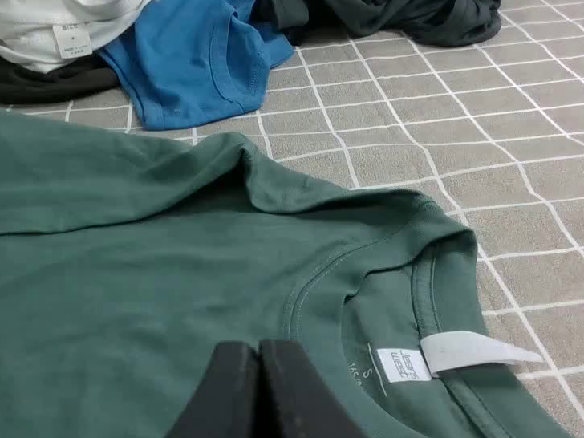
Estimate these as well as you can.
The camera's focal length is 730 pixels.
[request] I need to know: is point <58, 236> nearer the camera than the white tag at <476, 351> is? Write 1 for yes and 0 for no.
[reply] 0
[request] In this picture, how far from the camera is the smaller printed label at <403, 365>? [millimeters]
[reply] It's roughly 320 millimeters from the lens.
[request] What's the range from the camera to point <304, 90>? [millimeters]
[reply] Looks like 557 millimeters.
